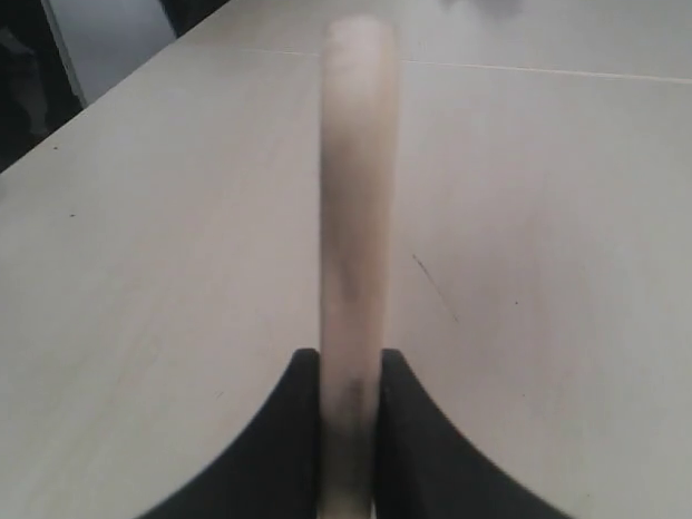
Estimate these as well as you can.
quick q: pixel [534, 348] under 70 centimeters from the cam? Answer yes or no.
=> yes
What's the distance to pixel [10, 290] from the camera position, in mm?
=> 349 millimeters
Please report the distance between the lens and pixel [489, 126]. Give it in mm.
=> 512 millimeters
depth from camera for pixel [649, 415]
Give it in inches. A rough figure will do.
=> 11 inches
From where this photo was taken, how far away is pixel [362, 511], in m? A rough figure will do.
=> 0.10 meters
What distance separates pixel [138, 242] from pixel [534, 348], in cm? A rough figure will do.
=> 27 centimeters
